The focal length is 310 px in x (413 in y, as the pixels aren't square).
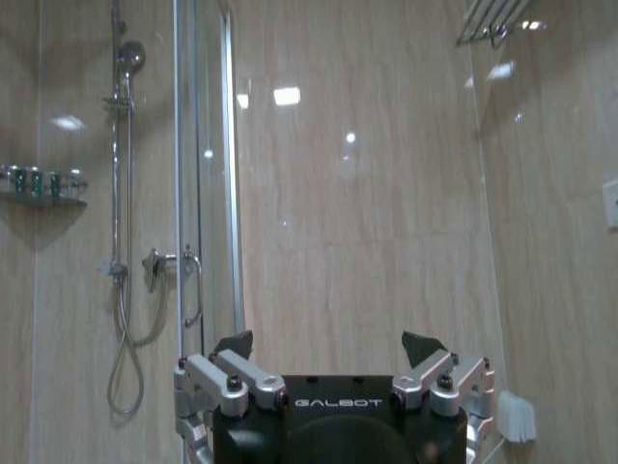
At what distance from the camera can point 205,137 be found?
43.45 inches

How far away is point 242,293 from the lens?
1.362 meters

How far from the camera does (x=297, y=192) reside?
1.408 metres

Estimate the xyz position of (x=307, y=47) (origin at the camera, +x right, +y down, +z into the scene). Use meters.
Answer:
(-0.030, -0.644, 1.452)

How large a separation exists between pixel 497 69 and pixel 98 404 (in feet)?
6.384

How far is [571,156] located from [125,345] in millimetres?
1710

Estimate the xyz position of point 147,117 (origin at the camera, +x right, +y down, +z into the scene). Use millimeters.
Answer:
(-761, -398, 1428)

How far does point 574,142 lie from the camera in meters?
0.934

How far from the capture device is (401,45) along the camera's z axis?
145.5 cm

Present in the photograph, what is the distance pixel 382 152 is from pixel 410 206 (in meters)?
0.222

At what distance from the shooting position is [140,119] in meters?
1.427

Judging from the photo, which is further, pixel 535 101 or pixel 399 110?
pixel 399 110

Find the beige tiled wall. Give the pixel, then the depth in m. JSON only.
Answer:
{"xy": [366, 214], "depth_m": 1.402}

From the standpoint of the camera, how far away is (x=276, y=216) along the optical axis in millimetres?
1398

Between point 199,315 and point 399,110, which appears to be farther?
point 399,110

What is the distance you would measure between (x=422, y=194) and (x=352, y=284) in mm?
436

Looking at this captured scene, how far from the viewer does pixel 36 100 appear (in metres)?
1.420
